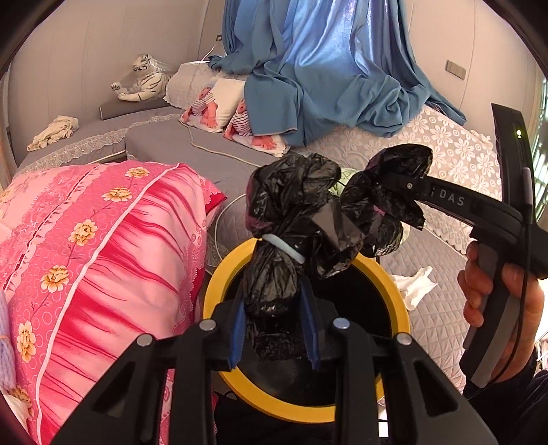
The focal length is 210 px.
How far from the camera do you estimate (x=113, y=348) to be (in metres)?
0.13

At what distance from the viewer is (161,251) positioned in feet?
0.82

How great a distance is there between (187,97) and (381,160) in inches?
72.76

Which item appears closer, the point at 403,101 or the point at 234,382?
the point at 234,382

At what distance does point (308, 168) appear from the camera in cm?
11.9

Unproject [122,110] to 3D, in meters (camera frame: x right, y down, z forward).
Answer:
(-1.394, -1.124, 1.298)

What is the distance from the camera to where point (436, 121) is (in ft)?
1.95

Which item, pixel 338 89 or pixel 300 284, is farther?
pixel 338 89

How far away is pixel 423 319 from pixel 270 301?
0.44m

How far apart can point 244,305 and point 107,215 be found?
0.26 m

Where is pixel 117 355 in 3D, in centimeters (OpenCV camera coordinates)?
(-14.7, 11.6, 13.0)

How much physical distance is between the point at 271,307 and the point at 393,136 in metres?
0.89

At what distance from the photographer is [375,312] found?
289 mm

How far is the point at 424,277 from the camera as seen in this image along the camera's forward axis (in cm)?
41.5

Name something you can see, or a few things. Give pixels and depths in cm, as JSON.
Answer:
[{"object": "pink floral quilt", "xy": [103, 253], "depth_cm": 18.9}, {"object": "yellow-rimmed bin", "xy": [394, 291], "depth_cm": 27.3}, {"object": "black trash bag", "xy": [295, 219], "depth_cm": 11.1}]

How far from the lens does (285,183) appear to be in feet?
0.37

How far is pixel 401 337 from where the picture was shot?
62mm

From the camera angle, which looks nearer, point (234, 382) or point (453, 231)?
point (234, 382)
